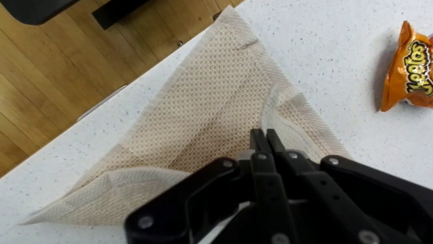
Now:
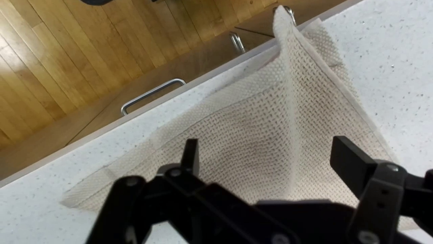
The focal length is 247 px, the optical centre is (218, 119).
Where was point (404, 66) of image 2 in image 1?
[310, 37]
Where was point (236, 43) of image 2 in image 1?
hidden
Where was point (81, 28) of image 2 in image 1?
[34, 65]
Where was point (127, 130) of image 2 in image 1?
[78, 130]
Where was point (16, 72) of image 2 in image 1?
out of view
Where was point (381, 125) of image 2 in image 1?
[306, 90]
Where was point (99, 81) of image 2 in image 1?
[60, 116]
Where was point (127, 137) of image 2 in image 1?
[79, 137]
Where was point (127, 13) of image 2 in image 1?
[80, 44]
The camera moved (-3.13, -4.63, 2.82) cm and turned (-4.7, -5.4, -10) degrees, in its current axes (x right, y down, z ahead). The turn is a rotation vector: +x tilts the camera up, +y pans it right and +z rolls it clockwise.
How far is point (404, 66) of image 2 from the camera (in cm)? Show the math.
Match in image 1: (310, 37)
Lens distortion: small
Without the rotation = (310, 37) rotated by (4.7, 5.4, 10) degrees = (357, 31)
Parallax in x = 357 - 404 = -47 px
Pixels from centre = 357 - 218 = 139 px
Depth = (focal length * move right - pixels from centre * move ahead) / parallax = (247 * (-3.13) - 139 * 2.82) / (-47) = (-773.11 - 391.98) / (-47) = -1165.09 / (-47) = 24.8 cm
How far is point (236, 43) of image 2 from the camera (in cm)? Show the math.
Match in image 1: hidden, so can't triangulate
Depth by eye: about 50.5 cm
